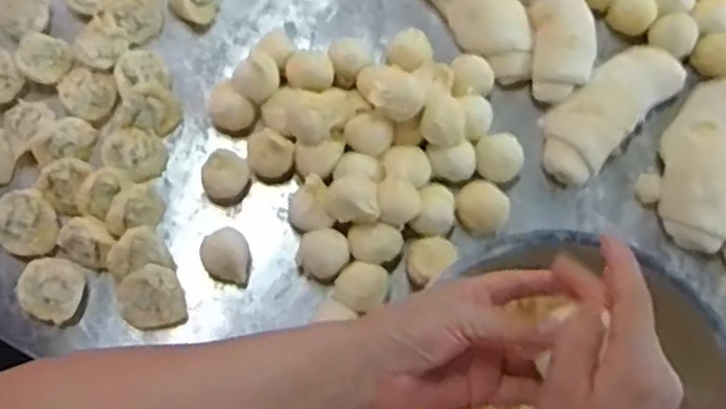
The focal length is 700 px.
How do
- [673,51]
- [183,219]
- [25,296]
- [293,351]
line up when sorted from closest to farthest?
[293,351] < [25,296] < [183,219] < [673,51]

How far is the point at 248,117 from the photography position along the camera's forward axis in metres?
0.68

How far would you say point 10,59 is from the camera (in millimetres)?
657

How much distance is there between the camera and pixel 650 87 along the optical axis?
27.99 inches

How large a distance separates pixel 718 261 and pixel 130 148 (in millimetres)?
566

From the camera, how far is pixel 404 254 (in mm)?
662

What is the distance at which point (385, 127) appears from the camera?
0.66 m

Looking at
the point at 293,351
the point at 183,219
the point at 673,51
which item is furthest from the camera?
the point at 673,51

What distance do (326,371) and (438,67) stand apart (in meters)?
0.38

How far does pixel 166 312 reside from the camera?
62.0 cm

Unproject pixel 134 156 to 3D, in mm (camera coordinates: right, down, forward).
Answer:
(-218, -45, 647)

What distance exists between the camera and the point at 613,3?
73.9 cm

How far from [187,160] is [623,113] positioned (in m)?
0.43

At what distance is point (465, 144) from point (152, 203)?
0.978 ft

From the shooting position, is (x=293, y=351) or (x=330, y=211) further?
(x=330, y=211)

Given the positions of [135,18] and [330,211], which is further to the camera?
[135,18]

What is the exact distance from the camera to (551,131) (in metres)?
0.71

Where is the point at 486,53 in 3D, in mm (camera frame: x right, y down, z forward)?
(123, -152, 708)

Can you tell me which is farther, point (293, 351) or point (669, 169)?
point (669, 169)

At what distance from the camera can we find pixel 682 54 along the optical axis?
0.73 m

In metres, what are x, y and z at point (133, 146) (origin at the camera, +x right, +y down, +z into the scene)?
(-0.219, -0.055, 0.647)

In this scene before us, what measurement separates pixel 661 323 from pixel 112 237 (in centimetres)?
51.9

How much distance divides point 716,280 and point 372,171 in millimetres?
334
